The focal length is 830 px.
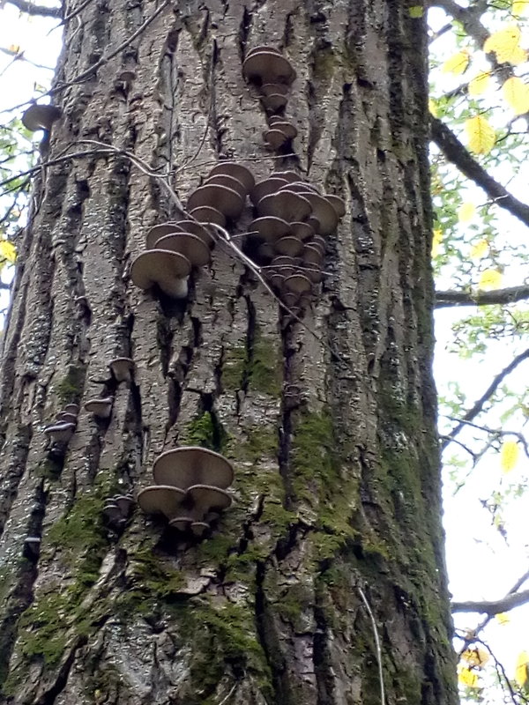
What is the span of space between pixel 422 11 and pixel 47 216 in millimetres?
1789

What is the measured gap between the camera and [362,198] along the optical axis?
2.53 meters

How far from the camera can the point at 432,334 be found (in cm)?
254

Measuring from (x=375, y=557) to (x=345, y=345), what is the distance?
59 cm

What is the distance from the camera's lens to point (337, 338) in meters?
2.20

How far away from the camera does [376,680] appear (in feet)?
5.49

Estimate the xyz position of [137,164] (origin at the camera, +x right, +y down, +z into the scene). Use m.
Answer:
(-0.35, -0.51, 2.27)

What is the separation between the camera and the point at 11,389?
2211 millimetres

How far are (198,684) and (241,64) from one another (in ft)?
6.20

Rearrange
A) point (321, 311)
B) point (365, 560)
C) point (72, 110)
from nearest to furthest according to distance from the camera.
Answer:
1. point (365, 560)
2. point (321, 311)
3. point (72, 110)

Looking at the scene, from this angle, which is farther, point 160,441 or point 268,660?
point 160,441

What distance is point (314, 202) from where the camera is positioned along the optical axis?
7.38 ft

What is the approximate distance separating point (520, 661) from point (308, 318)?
11.6ft

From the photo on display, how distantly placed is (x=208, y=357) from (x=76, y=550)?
0.56m

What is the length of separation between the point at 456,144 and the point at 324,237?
8.29 ft

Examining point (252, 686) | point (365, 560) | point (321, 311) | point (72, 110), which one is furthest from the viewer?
point (72, 110)

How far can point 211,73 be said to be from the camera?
103 inches

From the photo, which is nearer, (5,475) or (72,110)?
(5,475)

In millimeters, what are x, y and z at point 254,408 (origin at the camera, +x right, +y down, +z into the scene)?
(-24, 132, 1959)

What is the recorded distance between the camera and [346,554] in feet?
5.90

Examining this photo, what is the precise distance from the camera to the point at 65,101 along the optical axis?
9.25ft

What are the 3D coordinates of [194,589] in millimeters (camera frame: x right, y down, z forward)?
(-137, 464, 1634)

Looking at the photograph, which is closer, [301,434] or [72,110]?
[301,434]
